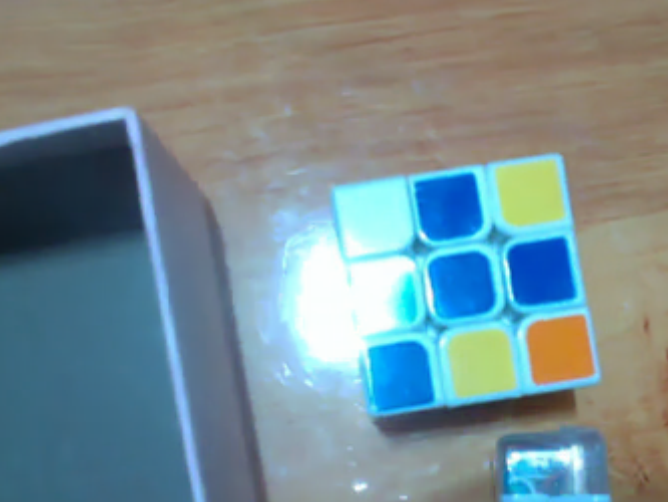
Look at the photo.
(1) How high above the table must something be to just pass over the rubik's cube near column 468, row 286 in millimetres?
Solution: 57 mm
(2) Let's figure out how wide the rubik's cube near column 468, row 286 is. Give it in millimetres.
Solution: 52 mm
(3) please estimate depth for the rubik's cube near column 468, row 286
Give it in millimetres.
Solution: 210 mm
